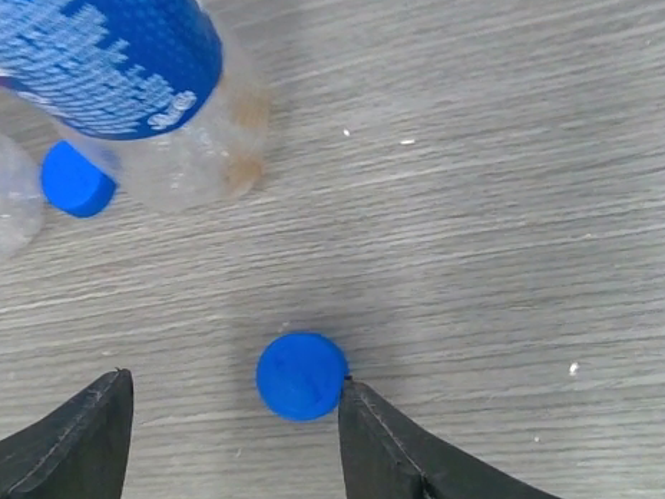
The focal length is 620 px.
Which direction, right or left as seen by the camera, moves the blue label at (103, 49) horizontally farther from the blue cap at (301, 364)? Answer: left
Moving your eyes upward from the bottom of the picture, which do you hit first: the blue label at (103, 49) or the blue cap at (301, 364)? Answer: the blue cap
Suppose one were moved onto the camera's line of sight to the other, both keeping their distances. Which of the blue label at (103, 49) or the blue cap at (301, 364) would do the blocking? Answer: the blue label
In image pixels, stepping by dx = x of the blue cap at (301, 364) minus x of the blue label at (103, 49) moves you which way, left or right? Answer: right
